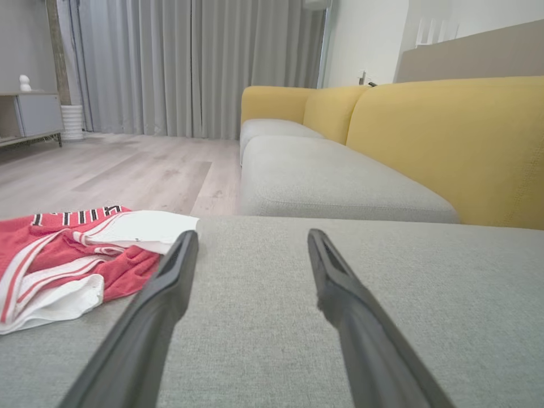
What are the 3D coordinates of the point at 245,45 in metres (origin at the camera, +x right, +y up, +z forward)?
(-0.328, 1.953, 3.447)

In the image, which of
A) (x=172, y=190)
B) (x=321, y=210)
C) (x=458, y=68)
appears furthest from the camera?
(x=172, y=190)

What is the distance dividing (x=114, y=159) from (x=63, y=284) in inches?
94.42

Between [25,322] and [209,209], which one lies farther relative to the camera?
[209,209]

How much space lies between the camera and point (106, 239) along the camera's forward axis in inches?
11.16

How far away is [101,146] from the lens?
8.962ft

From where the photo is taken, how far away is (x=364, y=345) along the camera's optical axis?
0.207 ft

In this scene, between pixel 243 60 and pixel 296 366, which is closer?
pixel 296 366

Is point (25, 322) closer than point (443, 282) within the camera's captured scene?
Yes

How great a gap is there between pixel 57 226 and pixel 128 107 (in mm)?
3797

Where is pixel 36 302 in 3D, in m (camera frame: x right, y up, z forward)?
(-0.205, -0.086, 0.218)

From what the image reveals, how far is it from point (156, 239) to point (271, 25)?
381.5 centimetres

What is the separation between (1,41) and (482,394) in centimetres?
348.7

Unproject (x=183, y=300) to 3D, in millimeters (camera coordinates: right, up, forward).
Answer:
(-27, -30, 81)

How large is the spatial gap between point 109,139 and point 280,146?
276.6 centimetres

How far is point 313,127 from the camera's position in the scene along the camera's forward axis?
95.23 inches

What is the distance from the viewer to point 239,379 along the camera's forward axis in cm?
19.1

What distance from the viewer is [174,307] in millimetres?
77

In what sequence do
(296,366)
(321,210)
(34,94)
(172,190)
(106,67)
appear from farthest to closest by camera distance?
(106,67)
(34,94)
(172,190)
(321,210)
(296,366)

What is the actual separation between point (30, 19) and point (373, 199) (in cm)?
357.1

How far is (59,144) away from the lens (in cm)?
256.5

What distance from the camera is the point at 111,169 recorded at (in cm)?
199.3

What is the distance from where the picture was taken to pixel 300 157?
1035mm
